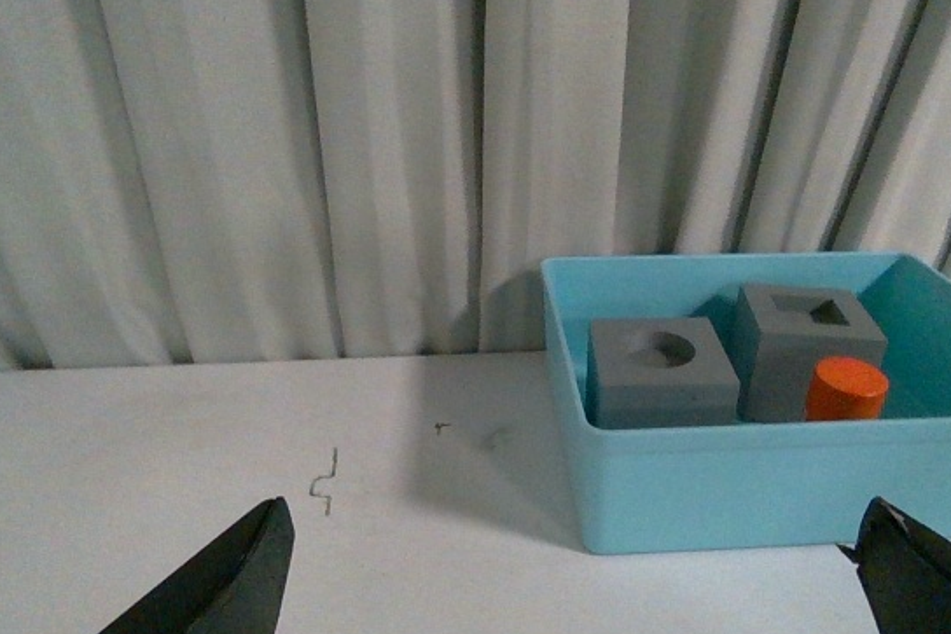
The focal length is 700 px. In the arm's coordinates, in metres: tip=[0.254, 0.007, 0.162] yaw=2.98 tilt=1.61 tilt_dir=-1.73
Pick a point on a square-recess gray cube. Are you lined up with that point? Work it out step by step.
Square-recess gray cube: pixel (659, 374)
Going straight down, the gripper lands: below the image
Gap right in the image ≈ 0.101 m
Gap up in the image ≈ 0.312 m
Image right, in the arm's axes = (cos(yaw), sin(yaw)) = (cos(2.98), sin(2.98)) = (-0.987, 0.161)
Image up, in the arm's axes = (-sin(yaw), cos(yaw)) = (-0.161, -0.987)
Move = gap right × image right + gap up × image up = 0.101 × (-0.987, 0.161) + 0.312 × (-0.161, -0.987) = (-0.150, -0.292) m
New position = tip + move = (0.254, 0.007) + (-0.150, -0.292) = (0.104, -0.285) m
Length of the move = √((-0.150)² + (-0.292)²) = 0.328 m
Lined up (within 0.02 m)? 0.328 ≥ 0.02, so no
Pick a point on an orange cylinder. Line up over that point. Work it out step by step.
Orange cylinder: pixel (850, 388)
Going straight down, the gripper lands: below the image
Gap right in the image ≈ 0.217 m
Gap up in the image ≈ 0.296 m
Image right, in the arm's axes = (cos(yaw), sin(yaw)) = (cos(2.98), sin(2.98)) = (-0.987, 0.161)
Image up, in the arm's axes = (-sin(yaw), cos(yaw)) = (-0.161, -0.987)
Move = gap right × image right + gap up × image up = 0.217 × (-0.987, 0.161) + 0.296 × (-0.161, -0.987) = (-0.262, -0.257) m
New position = tip + move = (0.254, 0.007) + (-0.262, -0.257) = (-0.008, -0.250) m
Length of the move = √((-0.262)² + (-0.257)²) = 0.367 m
Already lined up (within 0.02 m)? 0.367 ≥ 0.02, so no
